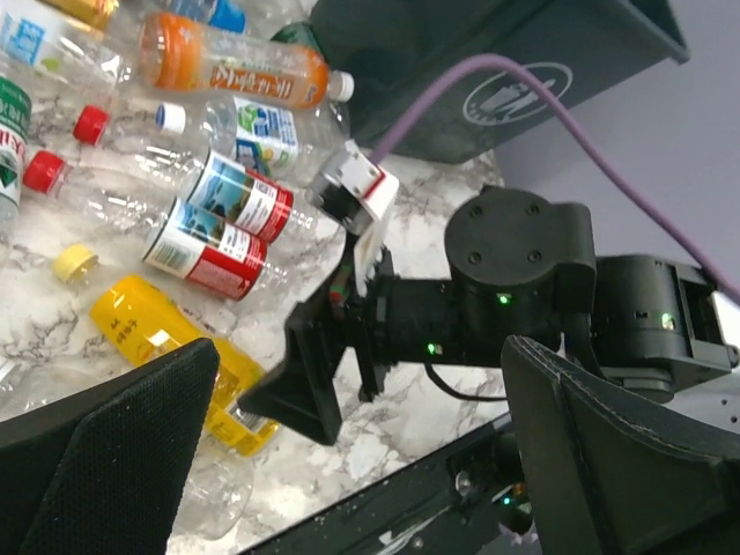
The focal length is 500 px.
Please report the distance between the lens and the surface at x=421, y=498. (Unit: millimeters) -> Maybe 564 mm.
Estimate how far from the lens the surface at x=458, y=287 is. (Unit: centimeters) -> Depth: 25.3 cm.
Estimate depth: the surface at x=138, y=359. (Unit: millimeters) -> Roughly 391 mm.
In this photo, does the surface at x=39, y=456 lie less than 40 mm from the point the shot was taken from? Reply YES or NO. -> NO
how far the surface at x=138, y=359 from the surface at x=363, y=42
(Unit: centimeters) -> ~43.7 cm
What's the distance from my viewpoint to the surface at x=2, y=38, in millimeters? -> The depth is 387 mm.
